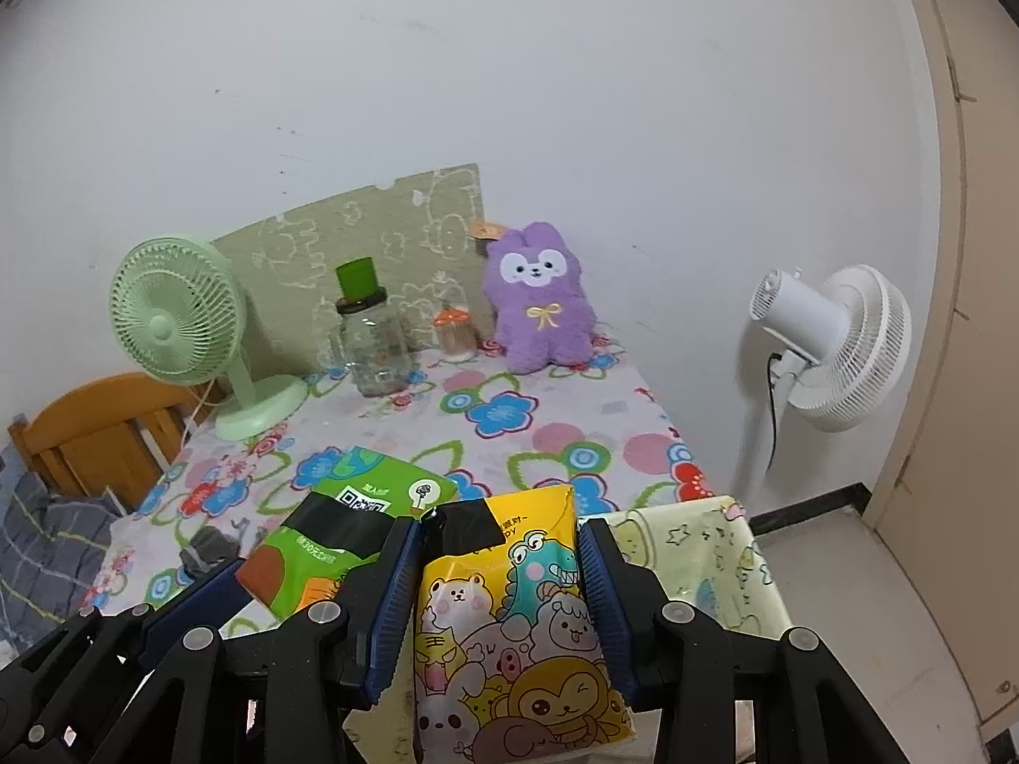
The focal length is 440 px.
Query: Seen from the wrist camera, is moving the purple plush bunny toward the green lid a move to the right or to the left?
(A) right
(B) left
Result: B
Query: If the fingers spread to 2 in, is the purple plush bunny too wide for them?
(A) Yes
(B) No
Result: A
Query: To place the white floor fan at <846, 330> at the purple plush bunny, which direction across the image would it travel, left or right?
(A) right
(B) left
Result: B
